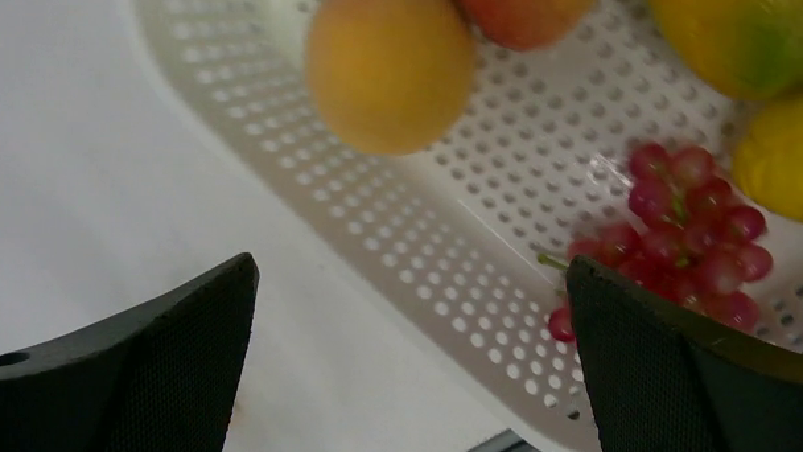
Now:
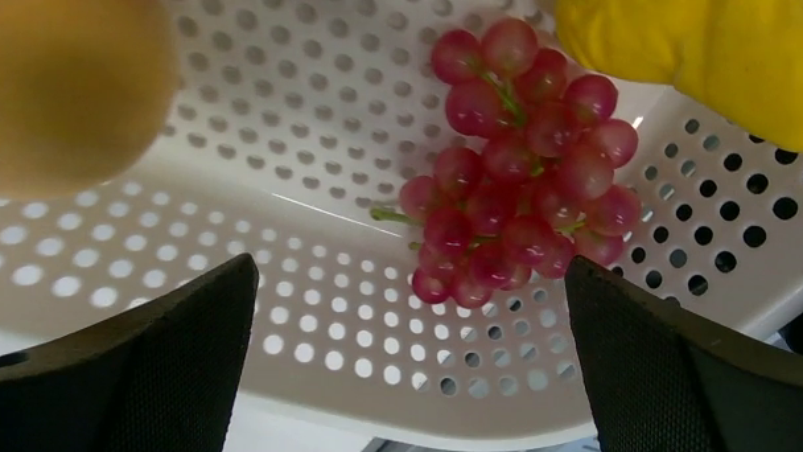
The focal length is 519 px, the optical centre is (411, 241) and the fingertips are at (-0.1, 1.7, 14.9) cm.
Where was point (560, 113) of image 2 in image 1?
[714, 222]
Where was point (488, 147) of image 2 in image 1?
[648, 234]
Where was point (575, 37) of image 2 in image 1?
[743, 170]
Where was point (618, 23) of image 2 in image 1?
[777, 167]
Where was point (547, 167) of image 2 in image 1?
[691, 261]
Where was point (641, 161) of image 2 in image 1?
[773, 291]
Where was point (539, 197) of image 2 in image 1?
[677, 285]
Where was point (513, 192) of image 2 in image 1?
[657, 271]
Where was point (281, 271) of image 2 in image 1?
[460, 267]
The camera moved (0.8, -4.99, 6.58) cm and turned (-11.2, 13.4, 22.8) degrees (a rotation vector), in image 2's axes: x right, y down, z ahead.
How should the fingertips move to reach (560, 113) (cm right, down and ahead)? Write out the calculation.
In image 1: (714, 222)
Lens distortion: small
Without the rotation = (714, 222) rotated by (11.2, -13.4, -22.8) degrees = (533, 39)
Disparity in y = 39 - 113 = -74 px
Pixels from centre = 39 - 241 = -202 px
Depth = (focal length * move down - pixels from centre * move ahead) / disparity = (519 * (-4.99) - (-202) * 6.58) / (-74) = (-2589.81 - (-1329.16)) / (-74) = -1260.65 / (-74) = 17.0 cm
Right of the camera = (x - centre x) * depth / focal length = (560 - 411) * 17.0 / 519 = 4.9 cm
Down from the camera = (y - centre y) * depth / focal length = (113 - 241) * 17.0 / 519 = -4.2 cm
From the fingertips = (right, down, depth) - fingertips = (4.9, -4.2, 17.0) - (-0.1, 1.7, 14.9) = (5.0, -5.9, 2.1) cm
Between the fingers? no
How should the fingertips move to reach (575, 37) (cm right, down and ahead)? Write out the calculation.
In image 1: (743, 170)
Lens distortion: small
Without the rotation = (743, 170) rotated by (11.2, -13.4, -22.8) degrees = (541, -20)
Disparity in y = -20 - 37 = -57 px
Pixels from centre = -20 - 241 = -261 px
Depth = (focal length * move down - pixels from centre * move ahead) / disparity = (519 * (-4.99) - (-261) * 6.58) / (-57) = (-2589.81 - (-1717.38)) / (-57) = -872.43 / (-57) = 15.3 cm
Right of the camera = (x - centre x) * depth / focal length = (575 - 411) * 15.3 / 519 = 4.8 cm
Down from the camera = (y - centre y) * depth / focal length = (37 - 241) * 15.3 / 519 = -6.0 cm
From the fingertips = (right, down, depth) - fingertips = (4.8, -6.0, 15.3) - (-0.1, 1.7, 14.9) = (4.9, -7.7, 0.4) cm
Between the fingers? no
